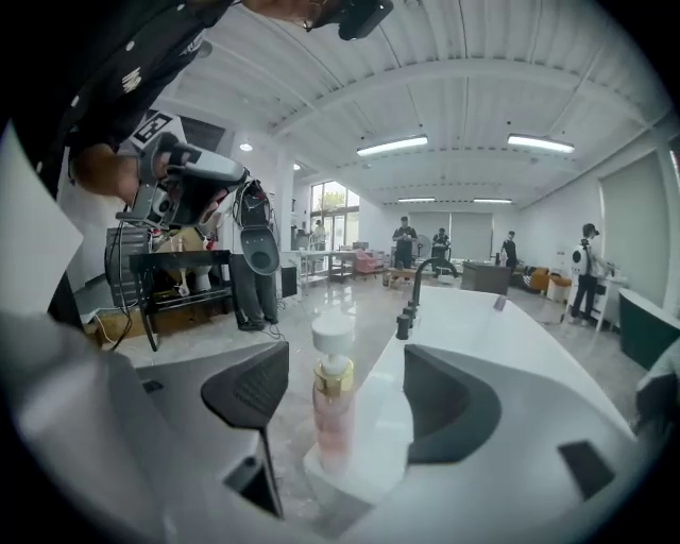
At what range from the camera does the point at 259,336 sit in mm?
1474

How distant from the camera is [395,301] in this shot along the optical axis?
2.64m

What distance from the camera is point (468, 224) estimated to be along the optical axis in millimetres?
4085

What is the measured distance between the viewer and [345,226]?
4486 millimetres

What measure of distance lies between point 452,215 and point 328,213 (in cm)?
380.8

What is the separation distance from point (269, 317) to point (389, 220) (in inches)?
170.93

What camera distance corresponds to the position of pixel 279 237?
2556 mm

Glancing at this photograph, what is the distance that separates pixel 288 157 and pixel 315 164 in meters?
0.70

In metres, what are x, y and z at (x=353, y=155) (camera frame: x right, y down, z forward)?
(0.221, -2.517, 3.110)

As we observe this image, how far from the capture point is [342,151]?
9.699ft

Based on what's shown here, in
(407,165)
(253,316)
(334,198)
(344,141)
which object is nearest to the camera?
(253,316)

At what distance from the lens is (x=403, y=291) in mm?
3145

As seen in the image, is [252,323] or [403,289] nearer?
[252,323]

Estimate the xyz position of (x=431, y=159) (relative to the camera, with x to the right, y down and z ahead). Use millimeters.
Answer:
(1840, -2278, 2703)

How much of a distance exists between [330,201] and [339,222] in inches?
26.81

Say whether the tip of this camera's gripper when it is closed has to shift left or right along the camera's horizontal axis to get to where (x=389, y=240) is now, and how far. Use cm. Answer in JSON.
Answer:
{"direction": "right", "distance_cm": 142.3}

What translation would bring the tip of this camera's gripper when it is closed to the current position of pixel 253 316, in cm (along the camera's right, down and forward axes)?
(-93.6, 43.8, 141.5)

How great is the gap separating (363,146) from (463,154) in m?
1.96

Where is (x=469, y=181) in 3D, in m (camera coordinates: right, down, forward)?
(3.373, -2.370, 3.325)

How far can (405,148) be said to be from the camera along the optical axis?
8.530 ft

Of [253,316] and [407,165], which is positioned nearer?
[253,316]

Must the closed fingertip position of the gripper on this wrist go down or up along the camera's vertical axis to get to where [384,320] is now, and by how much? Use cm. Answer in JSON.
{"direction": "down", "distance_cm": 60.1}

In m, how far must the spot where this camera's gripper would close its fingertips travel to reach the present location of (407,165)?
4.32

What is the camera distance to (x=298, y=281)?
238.0 cm

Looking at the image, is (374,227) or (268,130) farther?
(374,227)

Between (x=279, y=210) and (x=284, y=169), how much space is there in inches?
28.90

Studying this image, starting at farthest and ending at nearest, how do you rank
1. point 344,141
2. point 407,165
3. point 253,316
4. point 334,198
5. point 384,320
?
point 334,198 > point 407,165 > point 344,141 > point 384,320 > point 253,316
